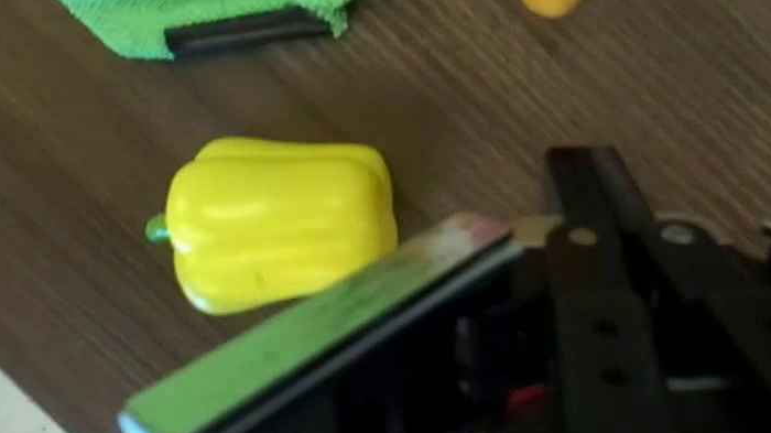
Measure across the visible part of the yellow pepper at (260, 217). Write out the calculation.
Actual span ≈ 6.1 cm
Opposite edges: (167, 242), (391, 184)
Apparent span = sqrt((391 - 167)^2 + (242 - 184)^2) = 231 px
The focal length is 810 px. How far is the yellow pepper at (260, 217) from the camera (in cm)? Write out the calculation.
Depth = focal length * actual span / apparent span = 810 * 6.1 / 231 = 21.4 cm
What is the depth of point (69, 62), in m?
0.260
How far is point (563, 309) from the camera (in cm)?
10.1
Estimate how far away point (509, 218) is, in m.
0.240
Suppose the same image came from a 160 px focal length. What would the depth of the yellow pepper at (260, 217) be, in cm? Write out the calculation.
Depth = focal length * actual span / apparent span = 160 * 6.1 / 231 = 4.2 cm
